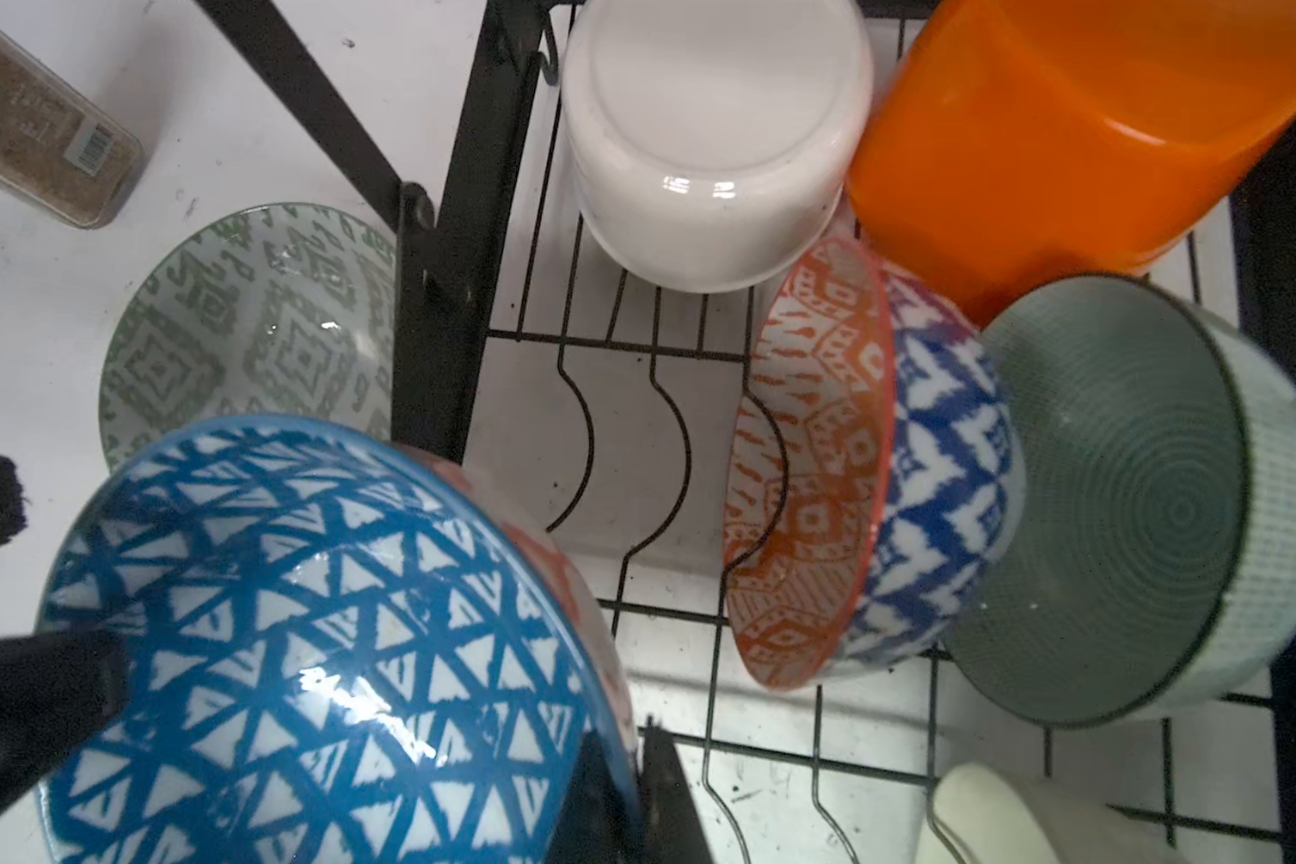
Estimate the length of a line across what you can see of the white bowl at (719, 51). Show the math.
Physical size ≈ 9.6 cm
Opposite edges: (569, 139), (872, 79)
Apparent size = √((872 - 569)² + (139 - 79)²) = 309 px
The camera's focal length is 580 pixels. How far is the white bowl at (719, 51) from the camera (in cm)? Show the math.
Depth = focal length × physical size / apparent size = 580 × 9.6 / 309 = 18.0 cm
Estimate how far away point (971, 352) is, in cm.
12.6
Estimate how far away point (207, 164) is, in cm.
28.7
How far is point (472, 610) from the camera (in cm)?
13.2
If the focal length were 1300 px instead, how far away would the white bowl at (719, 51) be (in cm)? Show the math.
Depth = focal length × physical size / apparent size = 1300 × 9.6 / 309 = 40.4 cm
